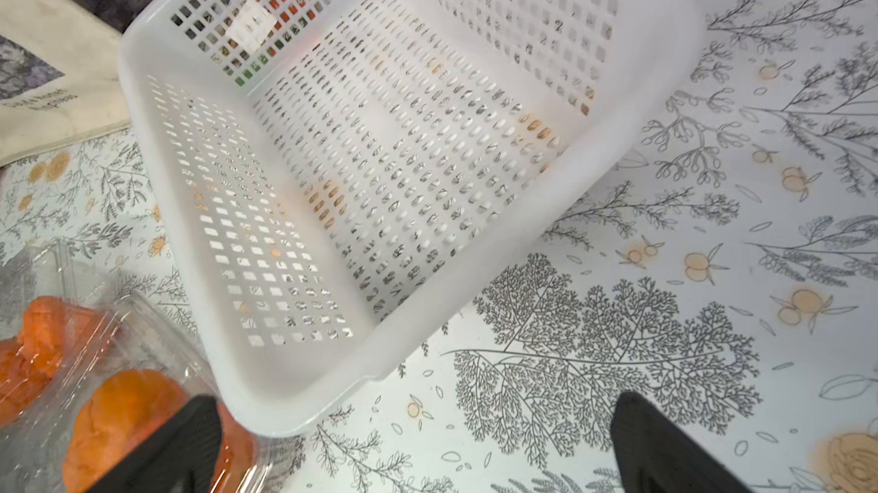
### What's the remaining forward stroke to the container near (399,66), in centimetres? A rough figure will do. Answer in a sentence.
The container near (399,66) lies ahead of the gripper tips, along the gripper axis, by 30 centimetres.

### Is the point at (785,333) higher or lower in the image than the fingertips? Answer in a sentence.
In the image, the point at (785,333) appears higher than the fingertips.

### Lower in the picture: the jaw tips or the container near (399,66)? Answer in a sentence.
The jaw tips are lower in the picture.

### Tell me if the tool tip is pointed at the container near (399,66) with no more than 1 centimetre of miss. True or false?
False

